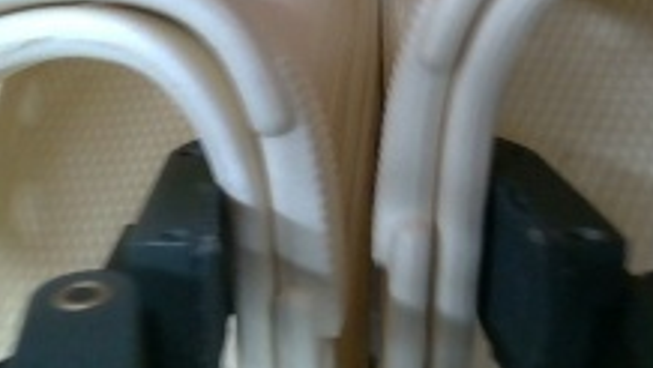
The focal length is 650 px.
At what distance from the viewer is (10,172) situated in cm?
15.8

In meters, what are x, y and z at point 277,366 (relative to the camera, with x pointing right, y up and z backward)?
(-0.006, -0.023, -0.083)

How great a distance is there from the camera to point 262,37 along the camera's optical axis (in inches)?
3.14

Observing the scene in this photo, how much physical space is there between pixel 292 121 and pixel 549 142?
3.18 inches

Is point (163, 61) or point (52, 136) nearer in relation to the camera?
point (163, 61)

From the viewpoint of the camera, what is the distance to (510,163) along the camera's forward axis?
90 millimetres

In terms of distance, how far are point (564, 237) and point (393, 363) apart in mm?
28

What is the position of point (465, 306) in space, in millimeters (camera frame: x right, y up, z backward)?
(17, -15, -84)

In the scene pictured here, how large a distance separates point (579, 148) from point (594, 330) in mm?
75

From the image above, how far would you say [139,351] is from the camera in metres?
0.063

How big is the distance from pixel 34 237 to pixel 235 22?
4.15 inches

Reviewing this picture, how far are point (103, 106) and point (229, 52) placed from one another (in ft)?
0.318

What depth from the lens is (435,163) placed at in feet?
0.262

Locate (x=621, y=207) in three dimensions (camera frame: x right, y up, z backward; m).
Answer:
(0.059, -0.005, -0.133)

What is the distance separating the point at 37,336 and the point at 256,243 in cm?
2.8

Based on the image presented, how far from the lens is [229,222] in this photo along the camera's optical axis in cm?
8.3

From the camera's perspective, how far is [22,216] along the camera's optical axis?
0.159 metres

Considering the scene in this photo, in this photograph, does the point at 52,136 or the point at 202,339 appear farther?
the point at 52,136

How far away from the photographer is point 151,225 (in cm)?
7.6

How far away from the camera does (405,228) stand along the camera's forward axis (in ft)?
0.265

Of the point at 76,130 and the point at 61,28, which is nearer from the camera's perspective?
the point at 61,28
